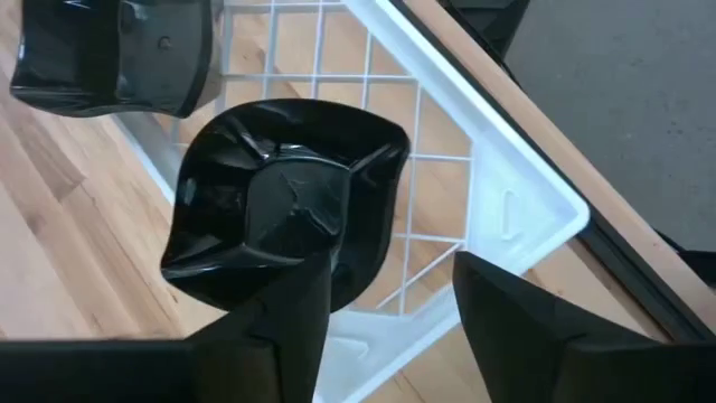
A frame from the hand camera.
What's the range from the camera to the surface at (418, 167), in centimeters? approx. 31.6 centimeters
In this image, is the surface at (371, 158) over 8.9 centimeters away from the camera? yes
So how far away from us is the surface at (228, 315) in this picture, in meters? approx. 0.067 meters
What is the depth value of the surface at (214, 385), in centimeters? approx. 3.9 centimeters
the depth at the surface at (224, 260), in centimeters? approx. 14.3 centimeters
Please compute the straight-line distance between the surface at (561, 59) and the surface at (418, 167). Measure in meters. approx. 1.052 meters
